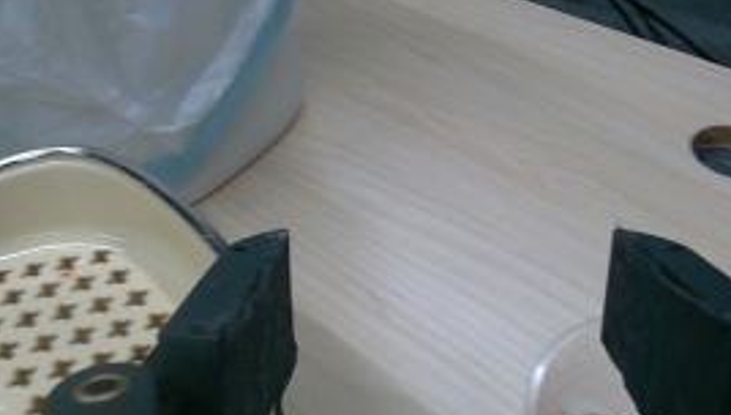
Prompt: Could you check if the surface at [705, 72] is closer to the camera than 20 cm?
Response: no

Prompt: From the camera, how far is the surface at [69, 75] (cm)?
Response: around 26.2 cm

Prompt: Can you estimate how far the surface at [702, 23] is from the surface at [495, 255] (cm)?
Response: around 156.1 cm

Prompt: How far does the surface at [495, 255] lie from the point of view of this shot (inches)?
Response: around 12.3 in

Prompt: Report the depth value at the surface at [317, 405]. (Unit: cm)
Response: around 26.6 cm

